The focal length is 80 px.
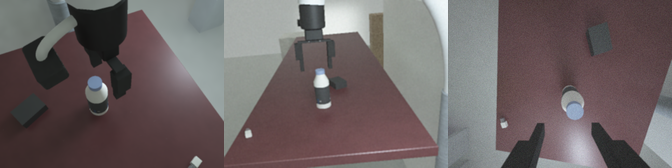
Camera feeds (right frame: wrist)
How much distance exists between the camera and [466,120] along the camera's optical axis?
1337 mm

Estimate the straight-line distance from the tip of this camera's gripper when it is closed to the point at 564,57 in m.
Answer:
0.198

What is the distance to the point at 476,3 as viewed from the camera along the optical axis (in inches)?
42.00

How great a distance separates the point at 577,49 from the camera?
247 mm

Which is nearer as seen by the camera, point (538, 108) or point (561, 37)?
point (561, 37)

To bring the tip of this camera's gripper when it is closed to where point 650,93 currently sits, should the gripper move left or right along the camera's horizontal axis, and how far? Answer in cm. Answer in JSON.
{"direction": "right", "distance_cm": 27.6}

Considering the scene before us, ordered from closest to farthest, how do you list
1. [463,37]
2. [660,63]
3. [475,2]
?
[660,63] < [475,2] < [463,37]

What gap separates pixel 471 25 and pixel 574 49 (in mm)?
1698

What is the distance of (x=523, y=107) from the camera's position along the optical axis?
0.285 meters

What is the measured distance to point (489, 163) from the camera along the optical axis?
1.442 m

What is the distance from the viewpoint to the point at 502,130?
30.3cm

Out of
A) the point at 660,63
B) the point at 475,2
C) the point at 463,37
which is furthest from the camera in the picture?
the point at 463,37

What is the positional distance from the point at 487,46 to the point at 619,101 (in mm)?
1628

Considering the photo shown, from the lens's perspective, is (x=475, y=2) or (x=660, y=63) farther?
(x=475, y=2)

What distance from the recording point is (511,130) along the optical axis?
30.1 centimetres

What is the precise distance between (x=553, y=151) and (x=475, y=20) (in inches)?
70.39

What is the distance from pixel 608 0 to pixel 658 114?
1.974 ft

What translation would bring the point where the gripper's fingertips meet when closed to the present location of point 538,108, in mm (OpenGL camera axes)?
(-91, -14, -151)

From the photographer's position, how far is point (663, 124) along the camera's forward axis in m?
0.406

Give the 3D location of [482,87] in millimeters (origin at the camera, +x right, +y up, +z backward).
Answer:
(-1193, -57, -1237)

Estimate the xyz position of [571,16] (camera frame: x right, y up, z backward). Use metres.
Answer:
(0.034, 0.199, -0.235)

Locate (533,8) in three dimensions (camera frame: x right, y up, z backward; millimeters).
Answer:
(-77, 225, -237)

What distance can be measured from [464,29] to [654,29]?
194.4cm

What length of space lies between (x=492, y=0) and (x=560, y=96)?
5.388 feet

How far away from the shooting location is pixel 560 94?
27.1 cm
